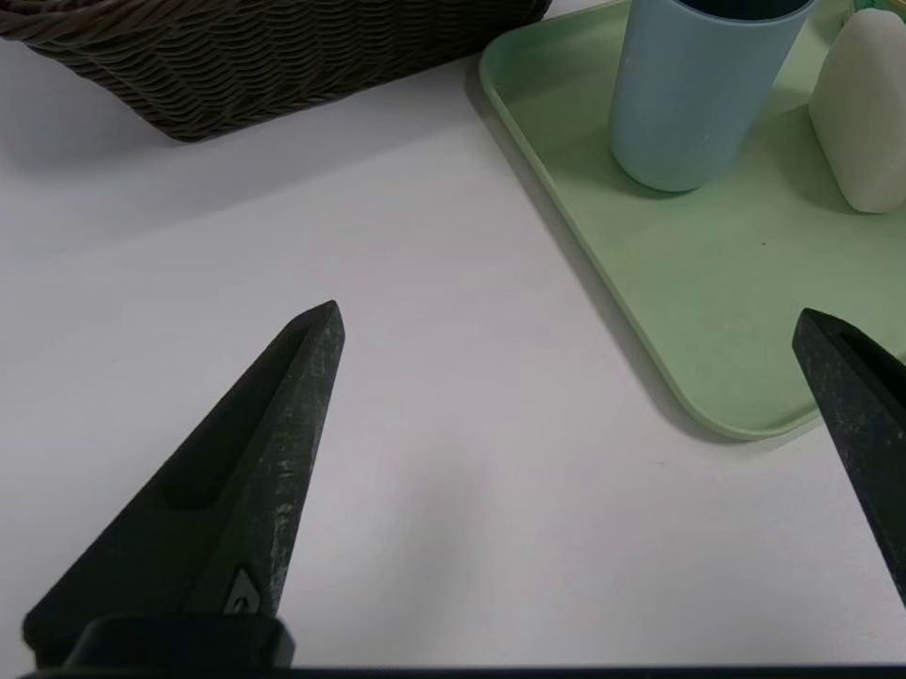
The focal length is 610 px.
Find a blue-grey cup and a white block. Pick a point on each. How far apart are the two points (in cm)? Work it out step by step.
Blue-grey cup: pixel (706, 45), depth ≈ 23.0 cm
White block: pixel (882, 114), depth ≈ 27.9 cm
Offset across the image ≈ 9.7 cm
Depth offset = 27.9 − 23.0 = 4.9 cm
Distance = √(offset across the image² + depth offset²) = √(9.7² + 4.9²) = 10.9 cm
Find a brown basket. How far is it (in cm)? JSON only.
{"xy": [215, 64], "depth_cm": 27.5}
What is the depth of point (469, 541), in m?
0.24
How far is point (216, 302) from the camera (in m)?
0.28
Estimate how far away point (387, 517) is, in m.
0.24
